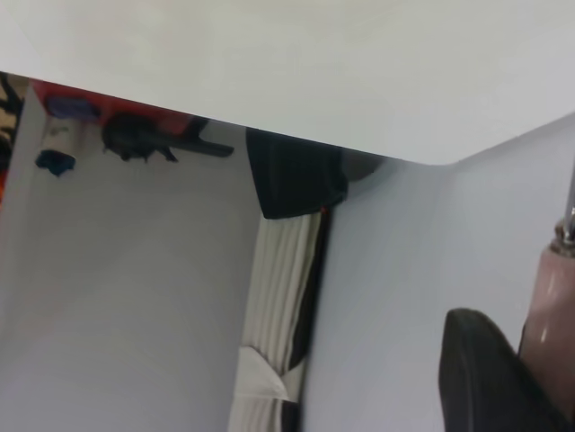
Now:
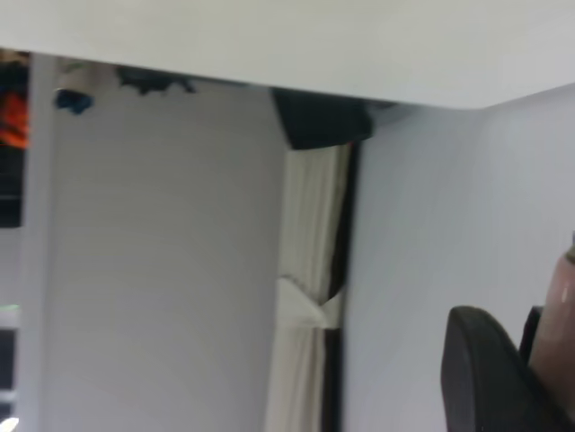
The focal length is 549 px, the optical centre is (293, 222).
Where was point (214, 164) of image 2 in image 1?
[186, 230]
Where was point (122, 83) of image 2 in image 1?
[106, 147]
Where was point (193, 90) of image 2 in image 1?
[176, 159]
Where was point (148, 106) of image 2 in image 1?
[128, 170]
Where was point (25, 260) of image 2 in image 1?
out of view
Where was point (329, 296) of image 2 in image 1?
[290, 367]
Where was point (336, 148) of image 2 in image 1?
[308, 219]
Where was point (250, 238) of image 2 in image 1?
[215, 307]
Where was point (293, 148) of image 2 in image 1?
[266, 216]
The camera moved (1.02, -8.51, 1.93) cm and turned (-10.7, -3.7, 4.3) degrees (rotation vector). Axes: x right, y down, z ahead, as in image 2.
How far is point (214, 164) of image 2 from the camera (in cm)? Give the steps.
Same point in image 1: (186, 230)
Lens distortion: small
With the camera's turn undone = (186, 230) rotated by (10.7, 3.7, -4.3) degrees = (218, 134)
Disparity in y = 134 - 164 = -30 px
Pixels from centre = 134 - 222 = -88 px
Depth = (focal length * move down - pixels from centre * move ahead) / disparity = (549 * (-8.51) - (-88) * 1.93) / (-30) = (-4671.99 - (-169.84)) / (-30) = -4502.15 / (-30) = 150.1 cm
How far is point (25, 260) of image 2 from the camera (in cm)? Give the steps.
Same point in image 1: out of view, so can't triangulate
Depth by eye ≈ 146.6 cm
